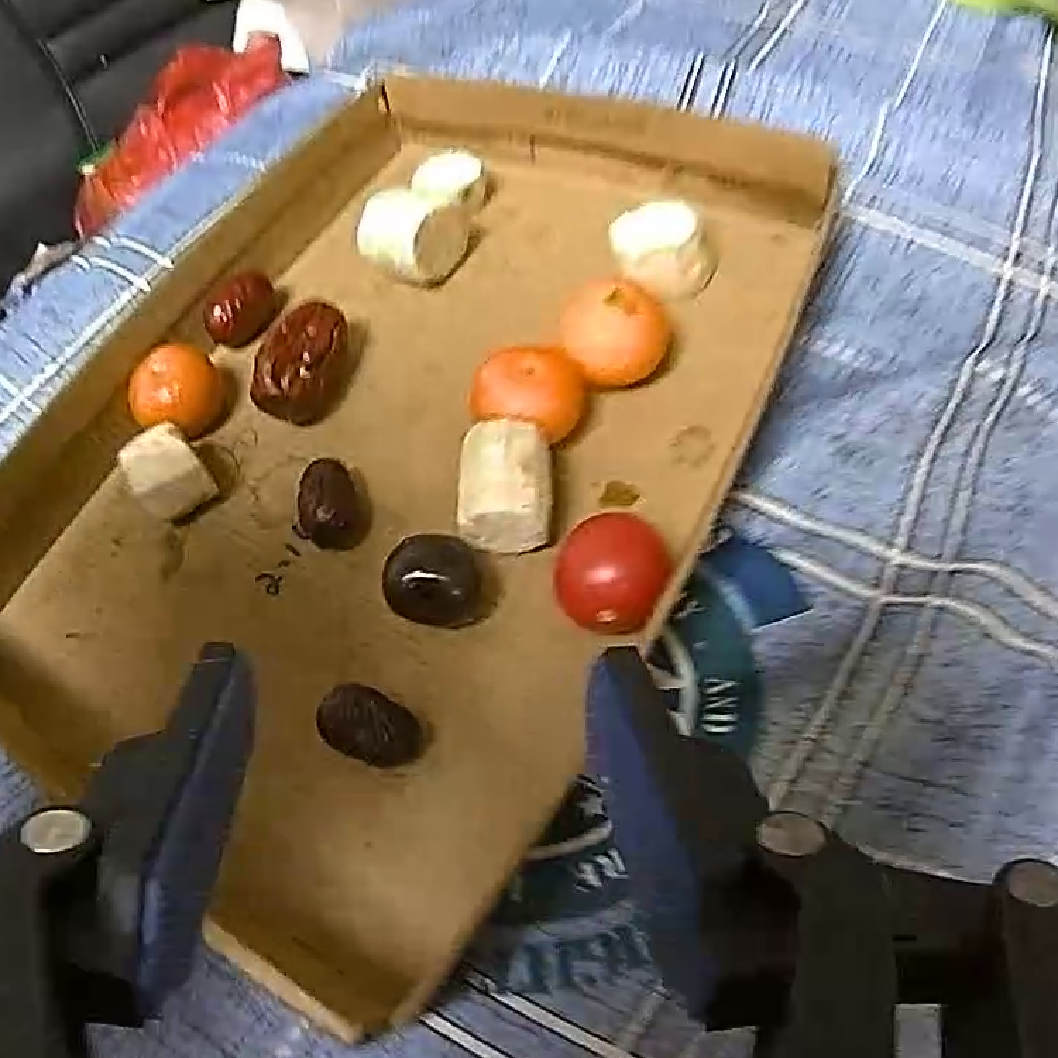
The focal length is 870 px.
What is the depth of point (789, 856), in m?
0.07
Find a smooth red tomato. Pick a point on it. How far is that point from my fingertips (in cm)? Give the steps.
Where the fingertips would meet: at (421, 676), depth ~ 12.9 cm
Smooth red tomato: at (611, 570), depth ~ 20.8 cm
Ahead = object depth - fingertip depth = 20.8 - 12.9 = 7.9 cm
Right of the fingertips ~ 4.7 cm
Down from the fingertips ~ -0.4 cm
Total distance = sqrt(ahead**2 + right**2 + down**2) = sqrt(7.9**2 + 4.7**2 + (-0.4)**2) = 9.2 cm
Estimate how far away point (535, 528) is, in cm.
22.9
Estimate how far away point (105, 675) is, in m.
0.25
